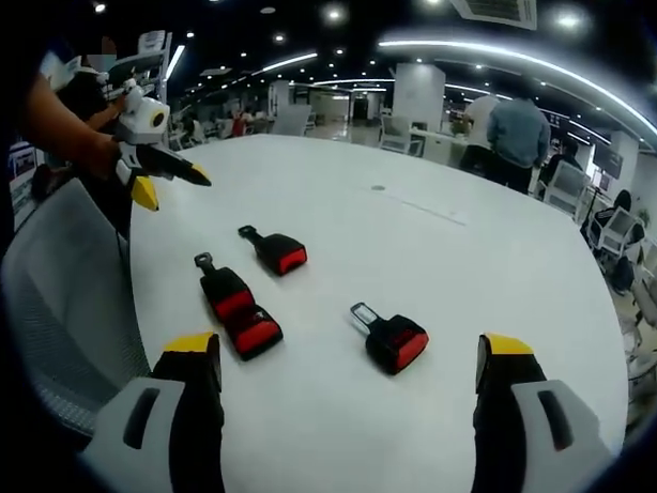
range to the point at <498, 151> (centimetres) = 130
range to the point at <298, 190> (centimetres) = 62
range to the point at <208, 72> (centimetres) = 480
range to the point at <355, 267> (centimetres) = 34
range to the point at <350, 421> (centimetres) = 15
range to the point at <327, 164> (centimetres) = 90
